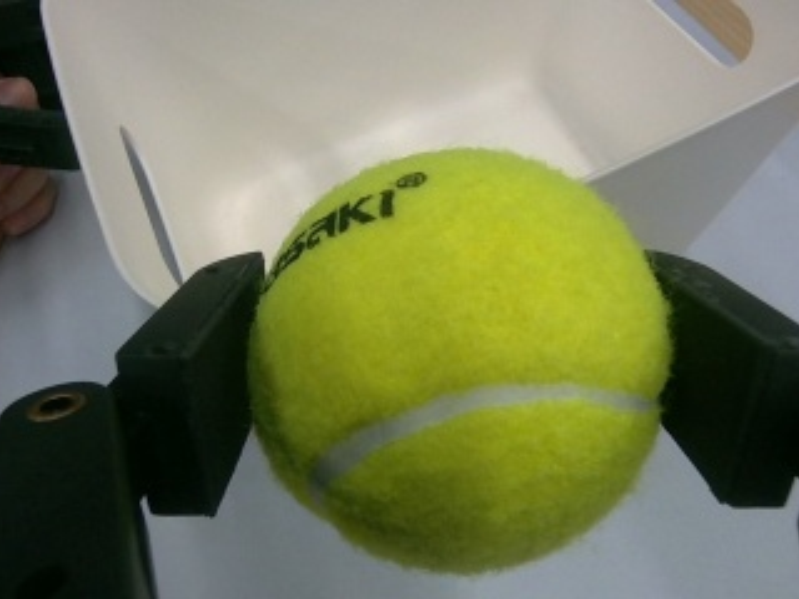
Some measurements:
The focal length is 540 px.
Q1. will need to grip the yellow-green tennis ball, how wide is it
A. 1.4 centimeters
B. 0.7 centimeters
C. 6.1 centimeters
D. 2.9 centimeters
A1. C. 6.1 centimeters

